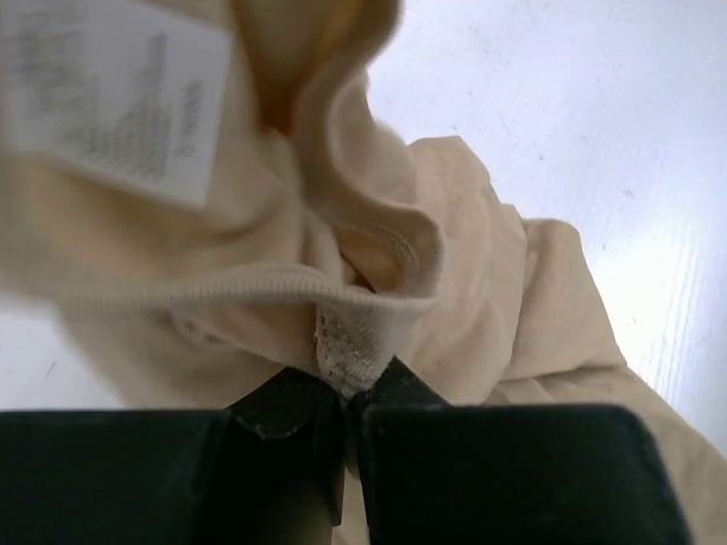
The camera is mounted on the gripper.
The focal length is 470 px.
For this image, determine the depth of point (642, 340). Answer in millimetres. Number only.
262

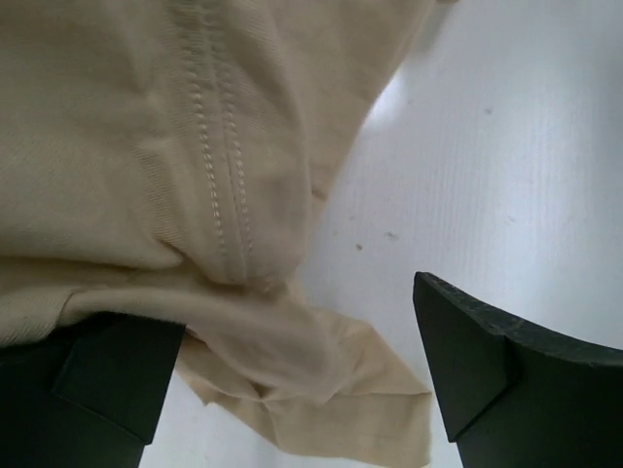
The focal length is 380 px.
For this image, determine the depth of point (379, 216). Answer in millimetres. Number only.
306

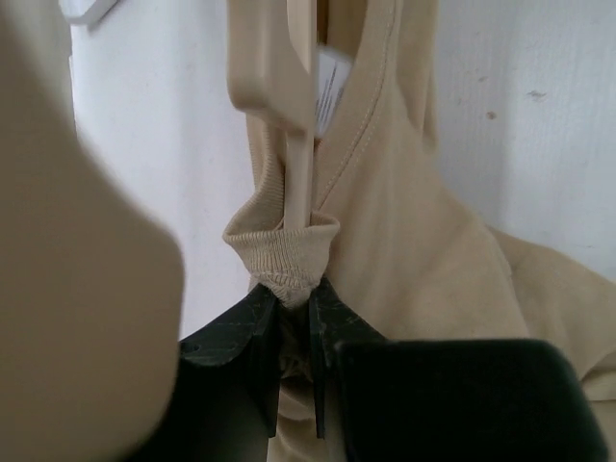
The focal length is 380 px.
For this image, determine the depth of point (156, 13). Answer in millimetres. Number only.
387

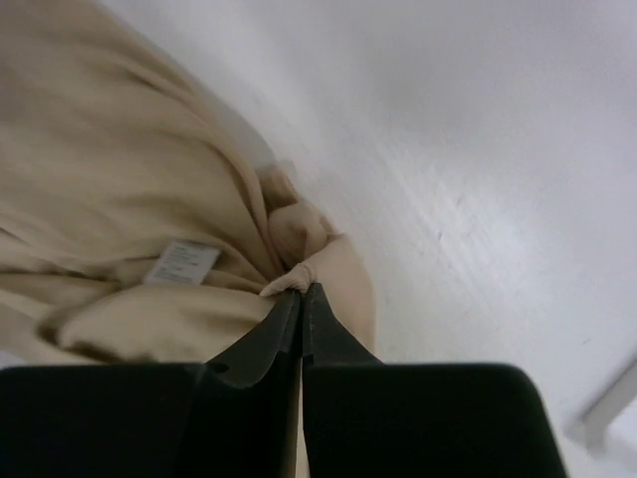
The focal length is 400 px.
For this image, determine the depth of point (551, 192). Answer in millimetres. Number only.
246

